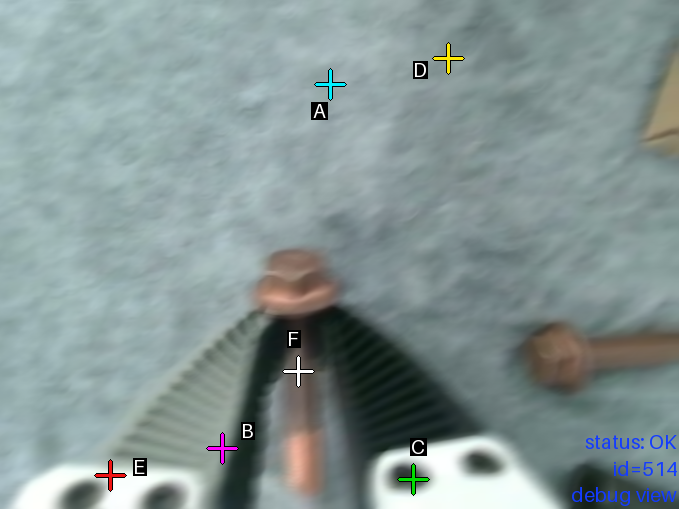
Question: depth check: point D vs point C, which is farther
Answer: Point D is more distant.

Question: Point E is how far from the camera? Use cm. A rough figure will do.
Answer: 7 cm or so.

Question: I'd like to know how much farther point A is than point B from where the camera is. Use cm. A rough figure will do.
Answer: The gap is 6 cm.

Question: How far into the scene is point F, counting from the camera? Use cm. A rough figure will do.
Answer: It's roughly 11 cm from the lens.

